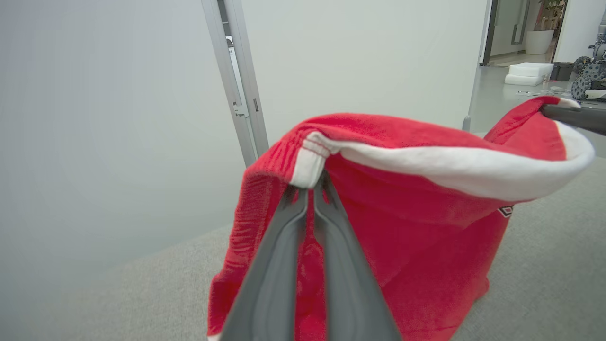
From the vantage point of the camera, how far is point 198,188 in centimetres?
61.5

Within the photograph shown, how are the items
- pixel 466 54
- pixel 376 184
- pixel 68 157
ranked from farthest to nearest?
1. pixel 466 54
2. pixel 68 157
3. pixel 376 184

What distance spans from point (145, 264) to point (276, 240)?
0.34 m

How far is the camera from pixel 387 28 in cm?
71.4

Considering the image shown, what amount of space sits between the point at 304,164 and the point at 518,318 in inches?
10.12

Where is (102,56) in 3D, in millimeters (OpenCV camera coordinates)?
(-396, -211, 436)

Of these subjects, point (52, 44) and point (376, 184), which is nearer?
point (376, 184)

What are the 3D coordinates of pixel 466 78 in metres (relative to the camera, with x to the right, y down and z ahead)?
(0.696, -0.364, 0.974)

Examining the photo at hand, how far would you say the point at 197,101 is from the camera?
0.54m

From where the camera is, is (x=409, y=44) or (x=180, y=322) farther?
(x=409, y=44)

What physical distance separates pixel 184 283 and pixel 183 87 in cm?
42.4

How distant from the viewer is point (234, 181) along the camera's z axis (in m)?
0.66

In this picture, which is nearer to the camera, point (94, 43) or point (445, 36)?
point (94, 43)

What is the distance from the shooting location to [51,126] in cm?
43.3

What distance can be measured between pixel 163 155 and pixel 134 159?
6.1 centimetres

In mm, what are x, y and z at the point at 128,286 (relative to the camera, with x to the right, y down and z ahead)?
(-218, 154, 279)

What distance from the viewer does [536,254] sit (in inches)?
9.70

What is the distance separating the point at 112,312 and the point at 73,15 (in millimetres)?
510

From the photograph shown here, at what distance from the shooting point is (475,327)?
193mm

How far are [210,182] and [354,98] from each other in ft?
1.66

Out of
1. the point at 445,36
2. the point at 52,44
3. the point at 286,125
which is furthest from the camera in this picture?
the point at 445,36

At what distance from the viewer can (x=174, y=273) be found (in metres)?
0.29

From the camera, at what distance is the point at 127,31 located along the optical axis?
44.2 centimetres
